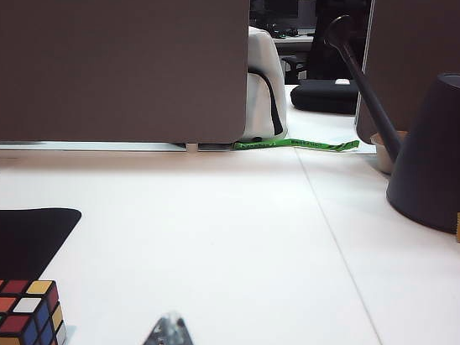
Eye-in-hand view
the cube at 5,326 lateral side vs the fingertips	left
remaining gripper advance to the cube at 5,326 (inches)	4
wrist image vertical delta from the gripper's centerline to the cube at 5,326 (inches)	down: 6
